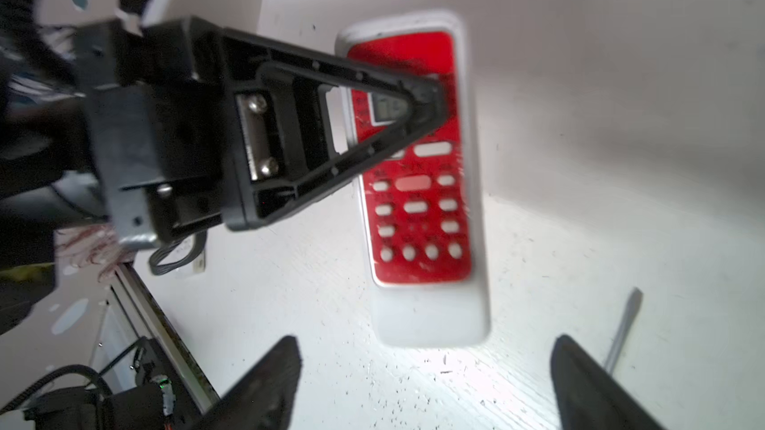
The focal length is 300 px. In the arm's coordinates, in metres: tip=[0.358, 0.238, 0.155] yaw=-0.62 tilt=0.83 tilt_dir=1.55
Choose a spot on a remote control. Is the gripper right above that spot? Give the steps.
Remote control: pixel (421, 216)
Where the gripper would land: (470, 322)
Gap right in the image ≈ -0.011 m
Gap up in the image ≈ 0.041 m
Image right, in the arm's axes = (cos(yaw), sin(yaw)) = (cos(-0.62), sin(-0.62)) = (0.814, -0.581)
Image up, in the arm's axes = (-sin(yaw), cos(yaw)) = (0.581, 0.814)
Move = gap right × image right + gap up × image up = -0.011 × (0.814, -0.581) + 0.041 × (0.581, 0.814) = (0.015, 0.040) m
Target = tip + move = (0.358, 0.238) + (0.015, 0.040) = (0.373, 0.278) m
Length of the move = √(0.015² + 0.040²) = 0.043 m
Lined up (within 0.02 m)? 0.043 ≥ 0.02, so no
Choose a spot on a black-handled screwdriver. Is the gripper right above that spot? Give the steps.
Black-handled screwdriver: pixel (623, 328)
Where the gripper would land: (470, 322)
Gap right in the image ≈ 0.055 m
Gap up in the image ≈ -0.018 m
Image right, in the arm's axes = (cos(yaw), sin(yaw)) = (cos(-0.62), sin(-0.62)) = (0.814, -0.581)
Image up, in the arm's axes = (-sin(yaw), cos(yaw)) = (0.581, 0.814)
Move = gap right × image right + gap up × image up = 0.055 × (0.814, -0.581) + (-0.018) × (0.581, 0.814) = (0.034, -0.047) m
Target = tip + move = (0.358, 0.238) + (0.034, -0.047) = (0.392, 0.191) m
Length of the move = √(0.034² + (-0.047)²) = 0.058 m
Lined up (within 0.02 m)? 0.058 ≥ 0.02, so no
